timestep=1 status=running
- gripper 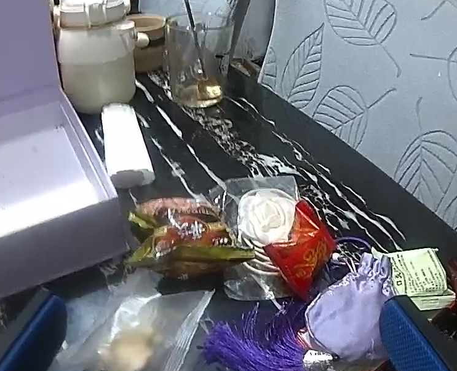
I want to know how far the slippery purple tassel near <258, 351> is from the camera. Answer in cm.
23.0 centimeters
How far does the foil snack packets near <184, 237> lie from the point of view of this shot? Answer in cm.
25.6 centimeters
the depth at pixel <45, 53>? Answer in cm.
36.9 centimeters
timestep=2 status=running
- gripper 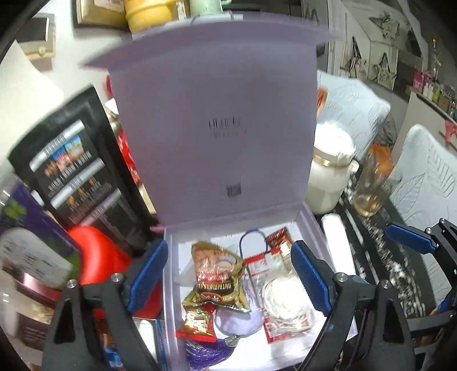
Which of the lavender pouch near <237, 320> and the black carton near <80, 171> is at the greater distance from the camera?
The lavender pouch
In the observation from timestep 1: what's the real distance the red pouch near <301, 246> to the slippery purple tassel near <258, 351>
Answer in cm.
7.9 centimeters
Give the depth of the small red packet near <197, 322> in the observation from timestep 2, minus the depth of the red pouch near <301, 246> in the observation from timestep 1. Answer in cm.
-9.6 centimeters
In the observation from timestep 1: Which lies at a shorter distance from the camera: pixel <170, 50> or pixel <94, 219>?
Pixel <94, 219>
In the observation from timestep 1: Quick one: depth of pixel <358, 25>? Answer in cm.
47.1 centimeters
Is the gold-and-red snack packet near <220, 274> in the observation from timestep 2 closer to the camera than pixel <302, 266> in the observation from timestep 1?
Yes
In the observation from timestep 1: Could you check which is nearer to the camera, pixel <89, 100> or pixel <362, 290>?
Pixel <362, 290>
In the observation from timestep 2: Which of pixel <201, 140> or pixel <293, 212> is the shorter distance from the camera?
Pixel <201, 140>
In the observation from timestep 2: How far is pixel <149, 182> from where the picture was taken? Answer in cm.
20.1 centimeters
